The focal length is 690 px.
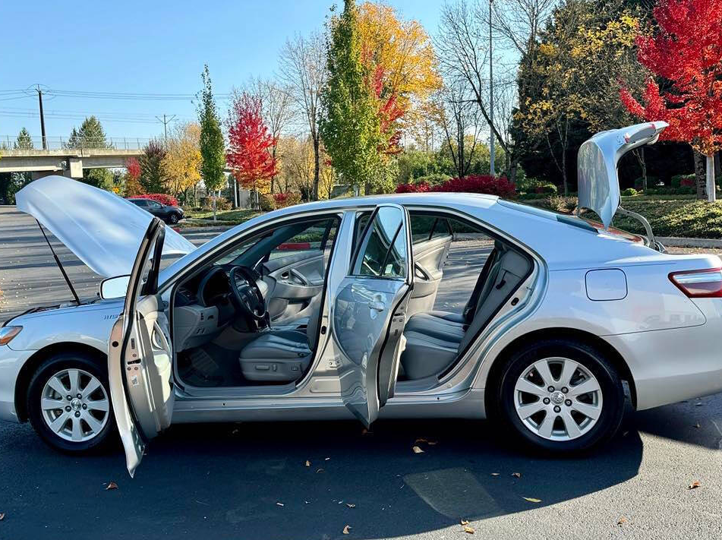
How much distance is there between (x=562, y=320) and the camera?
4042 mm

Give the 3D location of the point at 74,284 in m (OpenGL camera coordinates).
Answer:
(-5.94, -0.30, -14.11)

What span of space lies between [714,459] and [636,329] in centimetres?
96

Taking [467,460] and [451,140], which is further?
[451,140]

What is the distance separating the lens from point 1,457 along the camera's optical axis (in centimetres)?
462

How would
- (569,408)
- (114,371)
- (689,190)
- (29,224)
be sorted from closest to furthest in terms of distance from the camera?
(114,371) < (569,408) < (689,190) < (29,224)

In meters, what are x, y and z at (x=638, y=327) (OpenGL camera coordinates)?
(1.60, -0.33, -4.02)

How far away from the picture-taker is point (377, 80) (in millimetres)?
31600

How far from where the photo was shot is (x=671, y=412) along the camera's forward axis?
504 centimetres

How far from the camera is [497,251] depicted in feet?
16.4

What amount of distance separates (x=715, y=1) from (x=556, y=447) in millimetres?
16409

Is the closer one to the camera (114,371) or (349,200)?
(114,371)

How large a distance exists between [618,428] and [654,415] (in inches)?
34.2

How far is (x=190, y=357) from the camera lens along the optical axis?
15.4ft

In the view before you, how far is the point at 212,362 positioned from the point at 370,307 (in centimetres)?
161

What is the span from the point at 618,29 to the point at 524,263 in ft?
76.1

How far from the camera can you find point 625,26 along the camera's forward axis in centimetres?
2496

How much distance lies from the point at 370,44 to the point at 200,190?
142 ft

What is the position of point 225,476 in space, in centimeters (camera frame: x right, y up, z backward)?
(-82, -125, -418)

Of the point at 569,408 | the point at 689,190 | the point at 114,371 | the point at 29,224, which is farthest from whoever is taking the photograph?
the point at 29,224

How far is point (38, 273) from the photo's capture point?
16.5 metres

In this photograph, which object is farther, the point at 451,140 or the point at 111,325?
the point at 451,140

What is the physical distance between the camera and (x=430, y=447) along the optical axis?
4.50 metres
